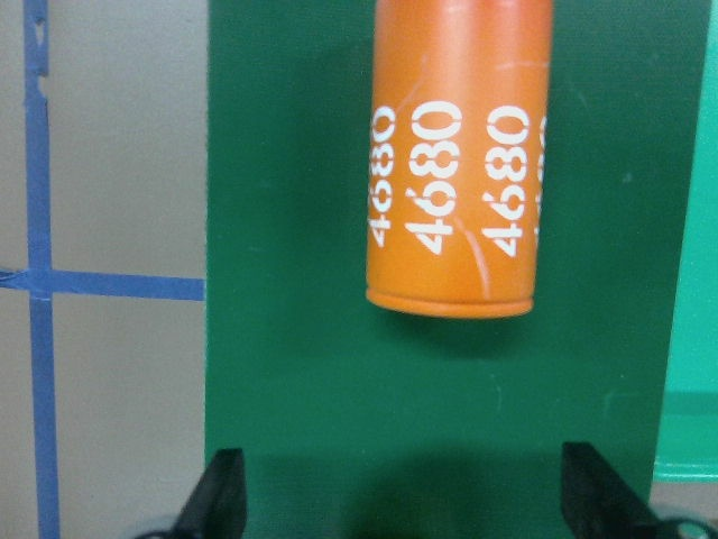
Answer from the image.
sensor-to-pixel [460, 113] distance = 0.117 meters
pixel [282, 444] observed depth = 0.168 meters
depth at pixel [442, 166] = 0.119 meters
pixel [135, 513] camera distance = 0.247 meters
